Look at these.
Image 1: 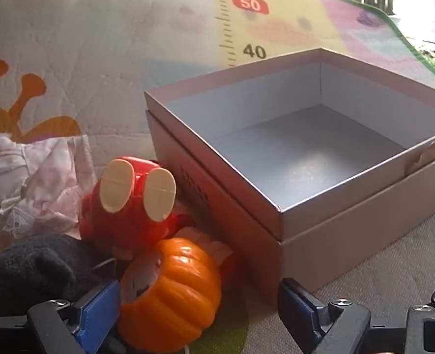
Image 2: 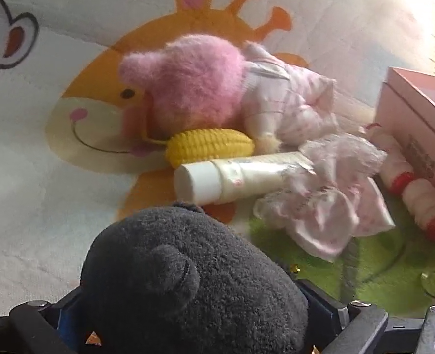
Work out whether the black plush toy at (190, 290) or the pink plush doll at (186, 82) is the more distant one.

pink plush doll

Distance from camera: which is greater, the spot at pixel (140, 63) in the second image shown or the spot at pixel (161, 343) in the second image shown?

spot at pixel (140, 63) in the second image shown

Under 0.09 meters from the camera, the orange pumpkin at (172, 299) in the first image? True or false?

false

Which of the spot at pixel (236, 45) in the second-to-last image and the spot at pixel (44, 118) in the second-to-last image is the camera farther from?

spot at pixel (236, 45) in the second-to-last image

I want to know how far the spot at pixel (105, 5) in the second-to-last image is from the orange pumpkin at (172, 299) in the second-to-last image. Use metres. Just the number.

0.371

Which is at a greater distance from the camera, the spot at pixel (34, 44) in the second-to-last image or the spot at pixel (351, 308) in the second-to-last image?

spot at pixel (34, 44) in the second-to-last image

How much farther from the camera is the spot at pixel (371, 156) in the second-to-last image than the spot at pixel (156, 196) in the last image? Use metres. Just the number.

0.059

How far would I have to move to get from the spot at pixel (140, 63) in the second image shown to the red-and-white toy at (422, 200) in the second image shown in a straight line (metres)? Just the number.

0.227

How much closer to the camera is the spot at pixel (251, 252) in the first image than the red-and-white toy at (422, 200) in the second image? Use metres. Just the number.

0.039

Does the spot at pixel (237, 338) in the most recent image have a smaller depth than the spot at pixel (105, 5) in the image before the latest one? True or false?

true

